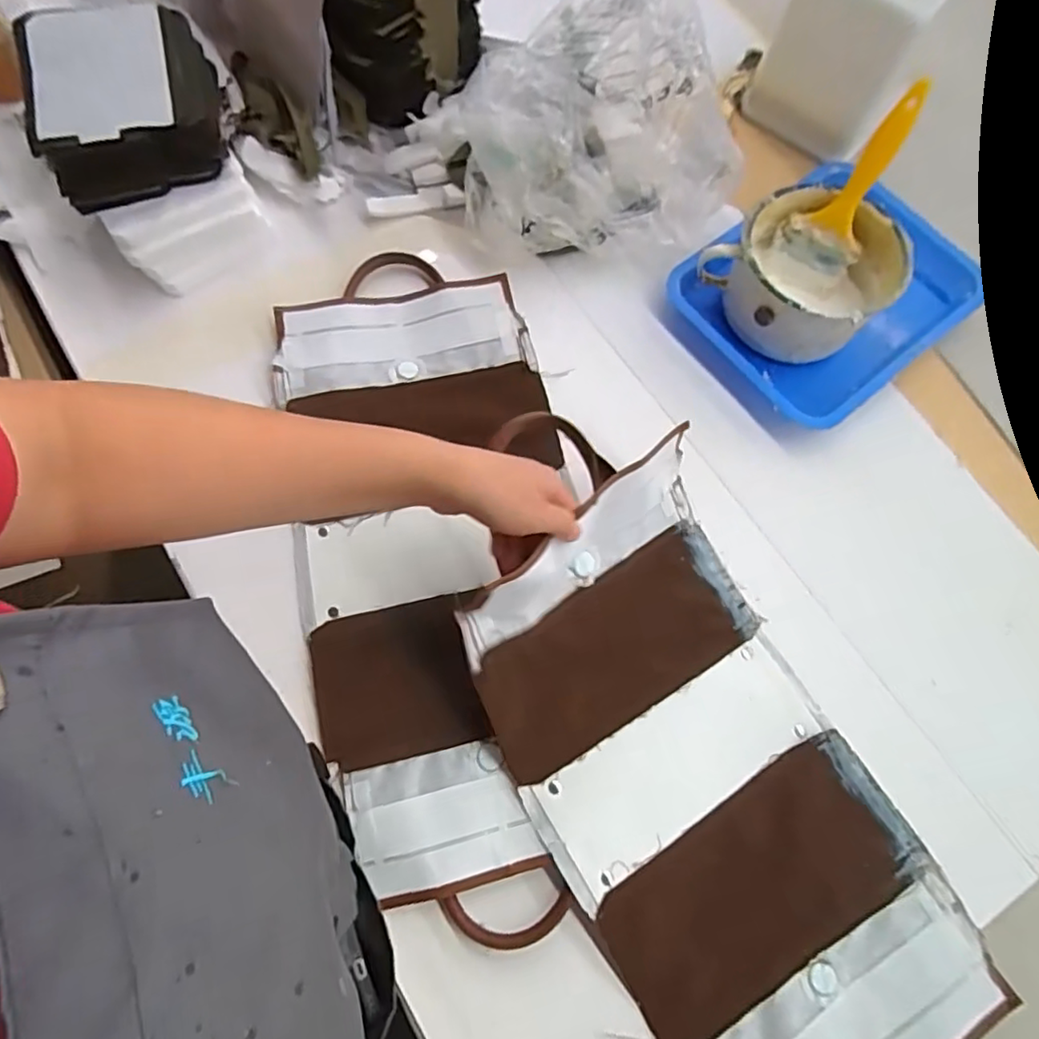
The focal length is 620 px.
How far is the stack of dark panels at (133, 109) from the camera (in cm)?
56.2
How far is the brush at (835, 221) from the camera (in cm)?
56.1
